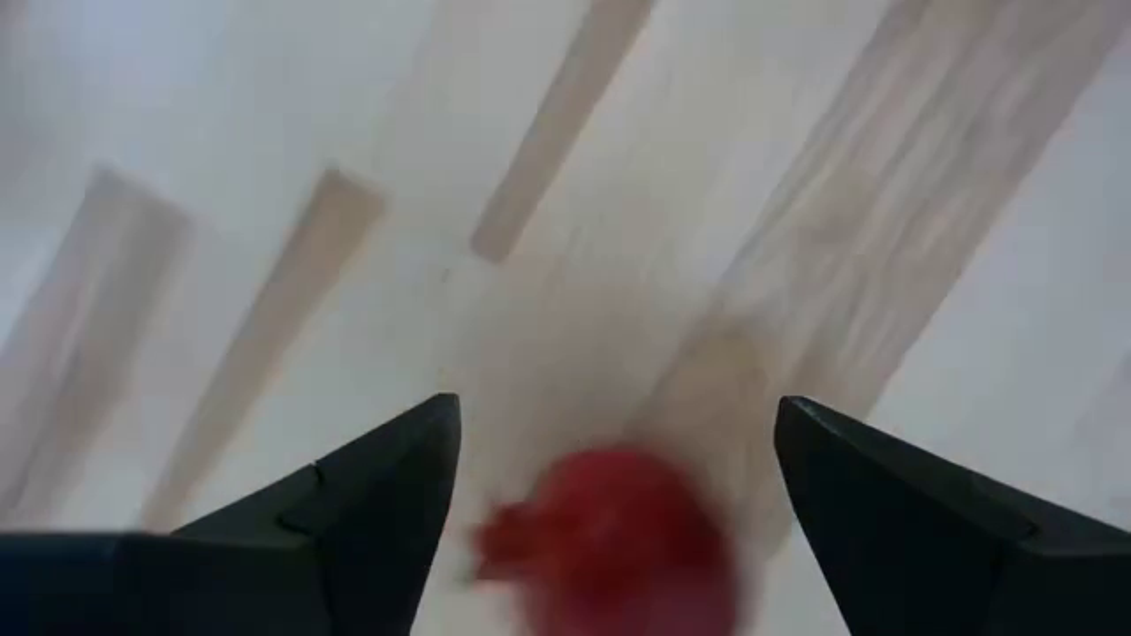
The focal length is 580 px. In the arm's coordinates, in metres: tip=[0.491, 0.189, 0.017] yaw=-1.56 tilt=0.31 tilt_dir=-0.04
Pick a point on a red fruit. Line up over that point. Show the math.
Red fruit: at (608, 520)
Going straight down, the gripper lands at: (614, 401)
Offset right in the image ~ -0.002 m
Offset up in the image ~ -0.023 m
Image right, in the arm's axes = (cos(yaw), sin(yaw)) = (cos(-1.56), sin(-1.56)) = (0.011, -1.000)
Image up, in the arm's axes = (-sin(yaw), cos(yaw)) = (1.000, 0.011)
Move = offset right * image right + offset up * image up = -0.002 * (0.011, -1.000) + (-0.023) * (1.000, 0.011) = (-0.023, 0.002) m
Target = tip + move = (0.491, 0.189) + (-0.023, 0.002) = (0.468, 0.191) m
Length of the move = sqrt((-0.023)**2 + 0.002**2) = 0.023 m
Already lined up (within 0.02 m)? 0.023 >= 0.02, so no
